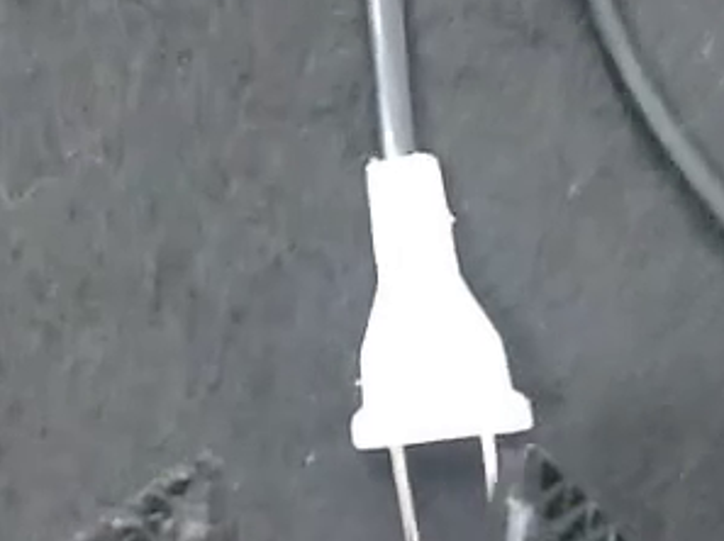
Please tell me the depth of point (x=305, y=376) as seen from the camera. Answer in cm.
Around 15.4 centimeters.

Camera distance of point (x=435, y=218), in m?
Around 0.152 meters.

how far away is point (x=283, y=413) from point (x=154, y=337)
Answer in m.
Around 0.021 meters.

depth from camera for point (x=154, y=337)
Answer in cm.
Around 15.1 centimeters.

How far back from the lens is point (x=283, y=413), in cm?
Around 15.4 centimeters.

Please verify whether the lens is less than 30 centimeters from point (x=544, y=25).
Yes.

